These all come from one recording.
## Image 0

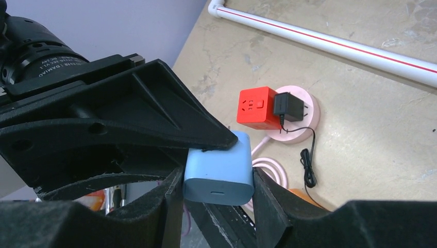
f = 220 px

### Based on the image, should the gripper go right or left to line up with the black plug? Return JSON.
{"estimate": "right"}

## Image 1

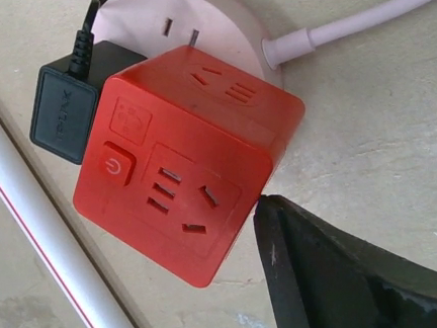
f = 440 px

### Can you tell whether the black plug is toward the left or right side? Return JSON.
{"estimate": "left"}

